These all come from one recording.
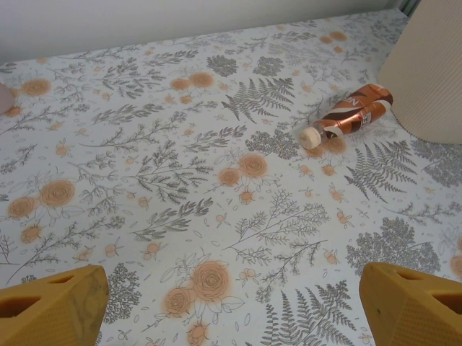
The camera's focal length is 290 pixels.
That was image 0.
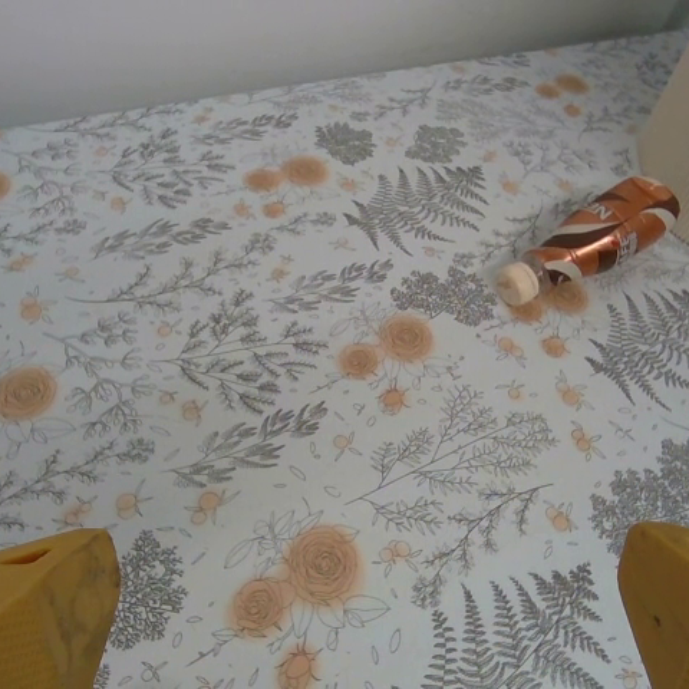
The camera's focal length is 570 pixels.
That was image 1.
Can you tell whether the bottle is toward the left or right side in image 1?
right
